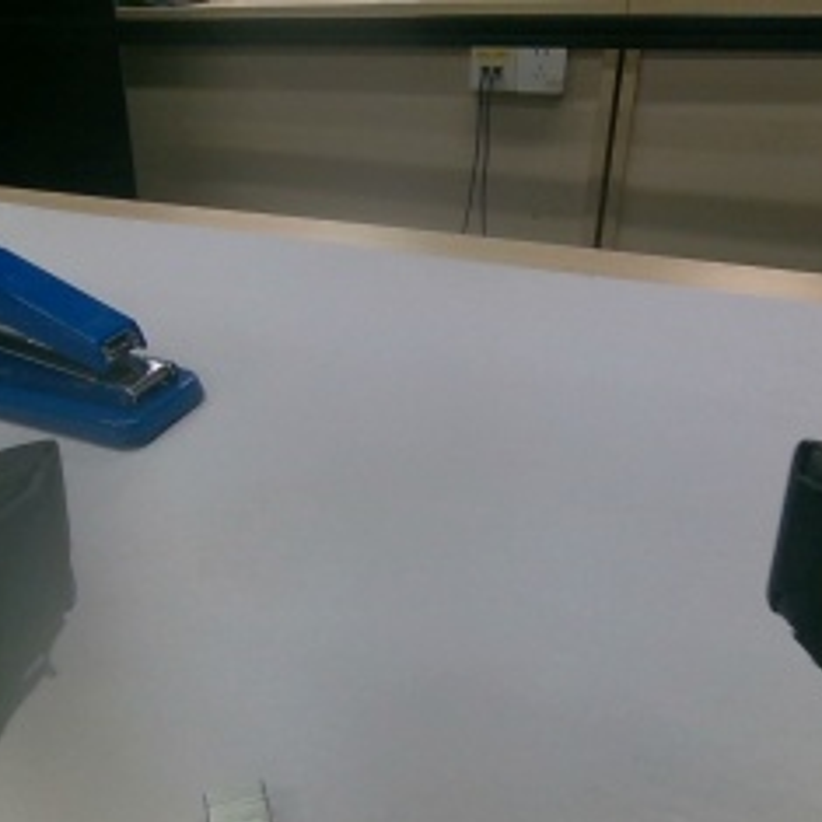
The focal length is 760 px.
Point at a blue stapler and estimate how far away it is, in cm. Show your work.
Location: (33, 358)
Opposite edges: (27, 421), (62, 286)
Size in the image = sqrt((62 - 27)^2 + (421 - 286)^2) = 139 px
Real size: about 5.5 cm
Distance from the camera = focal length * real size / size in the image = 760 * 5.5 / 139 = 30.1 cm
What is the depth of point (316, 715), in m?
0.183
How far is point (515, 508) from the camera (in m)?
0.245
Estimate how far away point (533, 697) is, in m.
0.184
